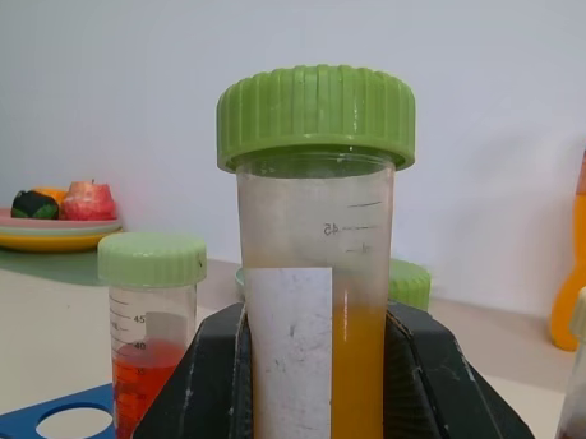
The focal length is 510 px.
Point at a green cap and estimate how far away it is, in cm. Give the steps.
Pixel: (133, 258)
Endpoints: (98, 259), (206, 259)
Size in the image = 206 - 98 = 108 px
Real size ≈ 3.3 cm
Distance = focal length * real size / size in the image = 510 * 3.3 / 108 = 15.6 cm
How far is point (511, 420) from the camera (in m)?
0.063
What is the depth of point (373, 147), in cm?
7.5
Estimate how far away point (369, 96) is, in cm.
7.3
